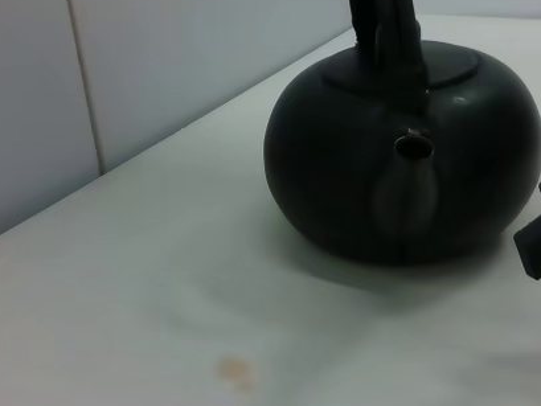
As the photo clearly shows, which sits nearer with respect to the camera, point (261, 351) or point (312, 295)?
point (261, 351)

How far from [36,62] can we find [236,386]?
244 mm

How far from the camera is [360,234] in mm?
363

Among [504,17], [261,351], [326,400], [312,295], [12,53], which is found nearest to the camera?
[326,400]

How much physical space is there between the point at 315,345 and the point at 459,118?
112 millimetres

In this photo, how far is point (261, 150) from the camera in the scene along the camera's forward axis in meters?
0.533

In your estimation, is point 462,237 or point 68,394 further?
point 462,237

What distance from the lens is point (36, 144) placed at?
477 mm

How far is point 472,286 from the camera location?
37.0 cm

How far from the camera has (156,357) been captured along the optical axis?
340mm

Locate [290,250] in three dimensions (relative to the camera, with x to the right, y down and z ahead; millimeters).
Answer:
(10, 24, 412)

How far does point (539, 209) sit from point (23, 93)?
291 mm

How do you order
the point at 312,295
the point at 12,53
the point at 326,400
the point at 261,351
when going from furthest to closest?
the point at 12,53, the point at 312,295, the point at 261,351, the point at 326,400

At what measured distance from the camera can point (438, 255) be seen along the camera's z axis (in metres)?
0.371

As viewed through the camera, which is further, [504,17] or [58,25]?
[504,17]

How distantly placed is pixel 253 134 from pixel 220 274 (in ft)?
0.605

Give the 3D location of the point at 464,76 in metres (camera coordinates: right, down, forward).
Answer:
(0.082, -0.054, 0.349)

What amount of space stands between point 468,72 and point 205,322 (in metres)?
0.158

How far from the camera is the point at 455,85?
0.346m

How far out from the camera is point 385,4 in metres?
0.318

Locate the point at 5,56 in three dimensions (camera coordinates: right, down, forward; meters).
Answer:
(-0.146, -0.081, 0.447)

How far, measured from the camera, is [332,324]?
351 millimetres

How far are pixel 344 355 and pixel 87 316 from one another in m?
0.123
